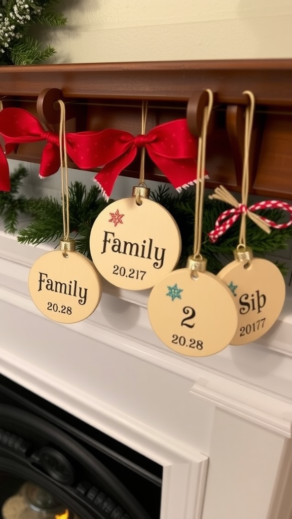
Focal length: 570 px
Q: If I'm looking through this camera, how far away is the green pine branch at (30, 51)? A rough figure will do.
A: roughly 67 cm
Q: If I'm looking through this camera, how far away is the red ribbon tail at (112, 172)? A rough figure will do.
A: roughly 54 cm
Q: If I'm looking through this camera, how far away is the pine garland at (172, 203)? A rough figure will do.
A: roughly 58 cm
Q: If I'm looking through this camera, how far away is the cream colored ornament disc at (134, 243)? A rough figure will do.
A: roughly 54 cm
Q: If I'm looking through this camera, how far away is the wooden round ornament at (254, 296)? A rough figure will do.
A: roughly 51 cm
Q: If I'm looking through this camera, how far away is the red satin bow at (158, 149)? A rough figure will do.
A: roughly 51 cm
